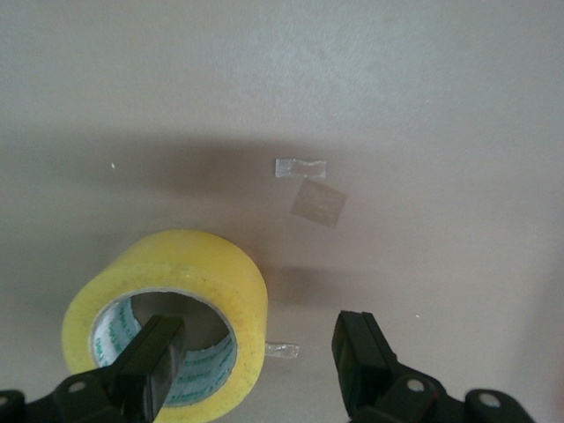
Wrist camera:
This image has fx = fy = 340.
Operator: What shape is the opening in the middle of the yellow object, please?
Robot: Round, like a circle
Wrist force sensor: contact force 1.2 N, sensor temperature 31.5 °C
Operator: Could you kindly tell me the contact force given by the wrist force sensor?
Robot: The wrist force sensor gives a contact force of 1.2 N.
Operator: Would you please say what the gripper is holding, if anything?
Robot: The gripper is open and does not appear to be holding anything, though its left finger overlaps the yellow object in view.
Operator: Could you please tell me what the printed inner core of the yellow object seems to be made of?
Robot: Cardboard or thick paper
Operator: How far back from the lens is pixel x=374, y=218 (mm)?
Robot: 216 mm.
Operator: Which one is more in the foreground, the tape at x=192, y=258 or pixel x=467, y=180?
Robot: The tape at x=192, y=258 is nearer the lens.
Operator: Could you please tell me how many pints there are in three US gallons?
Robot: There are 24 US pints in three US gallons.
Operator: For my depth test, please say which of pixel x=434, y=214 and pixel x=362, y=325 is the farther object.
Robot: I think pixel x=434, y=214.
Operator: Camera-to-pixel x=242, y=318 range (mm)?
Robot: 166 mm.
